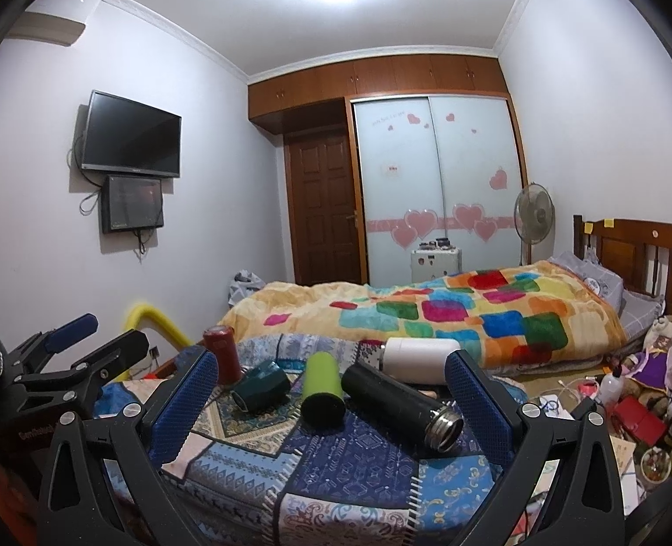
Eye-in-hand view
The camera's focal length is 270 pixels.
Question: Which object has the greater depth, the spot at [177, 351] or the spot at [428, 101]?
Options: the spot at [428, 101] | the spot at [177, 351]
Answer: the spot at [428, 101]

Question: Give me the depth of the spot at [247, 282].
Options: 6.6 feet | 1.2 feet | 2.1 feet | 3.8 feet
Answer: 6.6 feet

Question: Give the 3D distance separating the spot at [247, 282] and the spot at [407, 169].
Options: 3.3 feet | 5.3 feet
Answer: 5.3 feet

